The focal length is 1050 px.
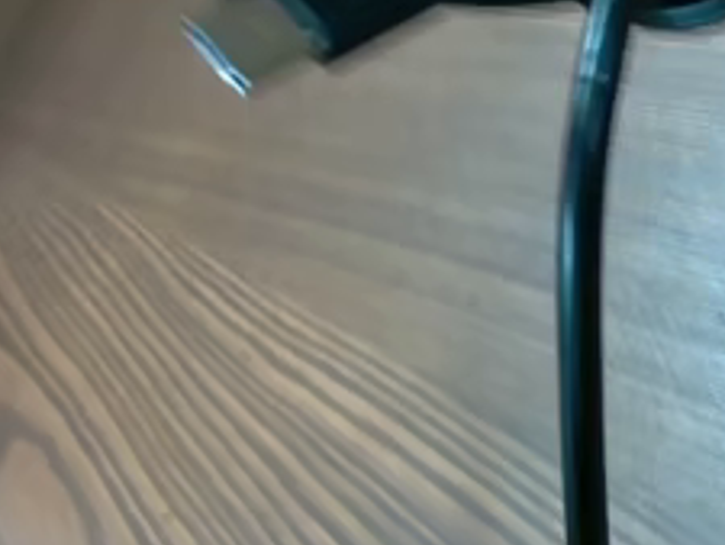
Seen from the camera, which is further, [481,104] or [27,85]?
[27,85]

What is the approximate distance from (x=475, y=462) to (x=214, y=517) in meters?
0.122

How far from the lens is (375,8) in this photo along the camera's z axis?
106 millimetres

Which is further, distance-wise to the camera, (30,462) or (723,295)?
(30,462)

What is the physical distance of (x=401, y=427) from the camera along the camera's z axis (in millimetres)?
314

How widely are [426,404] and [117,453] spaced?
17.8cm

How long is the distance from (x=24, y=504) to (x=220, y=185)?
0.161 metres

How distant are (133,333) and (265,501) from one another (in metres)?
0.144

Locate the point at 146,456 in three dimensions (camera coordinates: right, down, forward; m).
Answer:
(-0.078, 0.070, 0.424)

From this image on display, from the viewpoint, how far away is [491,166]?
33.0 centimetres

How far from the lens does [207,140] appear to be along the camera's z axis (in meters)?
0.496

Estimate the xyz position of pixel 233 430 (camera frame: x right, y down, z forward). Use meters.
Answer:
(-0.042, 0.055, 0.384)

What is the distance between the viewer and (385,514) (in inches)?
12.04

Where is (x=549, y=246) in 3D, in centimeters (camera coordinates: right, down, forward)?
(5.4, -0.7, 29.6)

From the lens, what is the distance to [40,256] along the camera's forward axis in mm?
596

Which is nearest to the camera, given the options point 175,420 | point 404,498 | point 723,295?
point 723,295

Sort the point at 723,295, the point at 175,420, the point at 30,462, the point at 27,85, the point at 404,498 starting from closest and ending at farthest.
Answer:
the point at 723,295 → the point at 404,498 → the point at 175,420 → the point at 30,462 → the point at 27,85

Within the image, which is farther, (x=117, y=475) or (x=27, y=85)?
(x=27, y=85)

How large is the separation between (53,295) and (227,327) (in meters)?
0.174

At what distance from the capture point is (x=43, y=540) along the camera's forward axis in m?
0.462

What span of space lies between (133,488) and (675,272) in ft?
0.806

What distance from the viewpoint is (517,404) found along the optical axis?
0.281 m

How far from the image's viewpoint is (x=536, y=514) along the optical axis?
26.1cm
